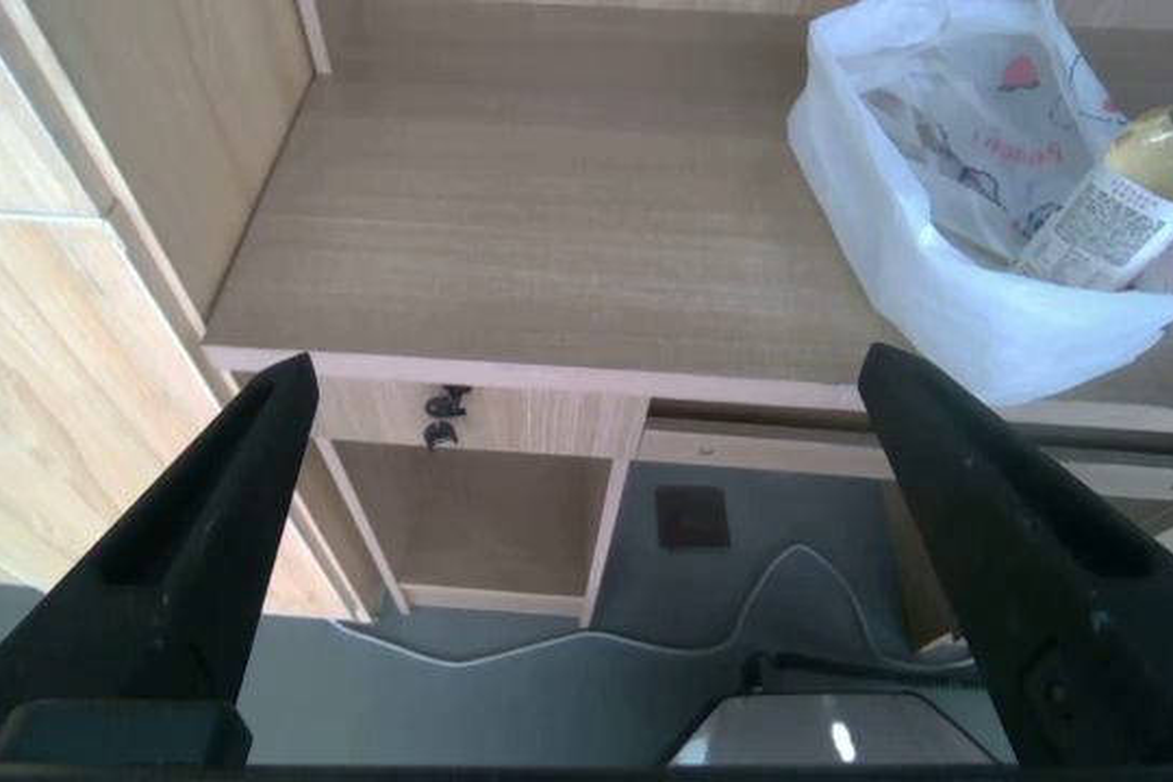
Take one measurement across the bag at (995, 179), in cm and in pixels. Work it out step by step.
Physical size ≈ 19.4 cm
Endpoints: (846, 253), (1123, 117)
Size in pixels = √((1123 - 846)² + (253 - 117)²) = 309 px
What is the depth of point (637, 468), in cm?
113.6
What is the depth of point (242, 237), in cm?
51.0
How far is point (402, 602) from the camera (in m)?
0.96
